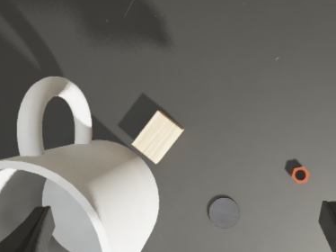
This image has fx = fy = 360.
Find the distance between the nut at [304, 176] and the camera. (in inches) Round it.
Its depth is about 9 in.
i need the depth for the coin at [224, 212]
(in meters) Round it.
Roughly 0.23 m.
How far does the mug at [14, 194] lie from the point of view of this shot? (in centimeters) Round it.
I'd estimate 21 cm.
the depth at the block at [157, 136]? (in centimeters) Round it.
Maybe 23 cm.
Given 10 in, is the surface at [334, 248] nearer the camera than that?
Yes
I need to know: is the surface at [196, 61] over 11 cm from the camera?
Yes
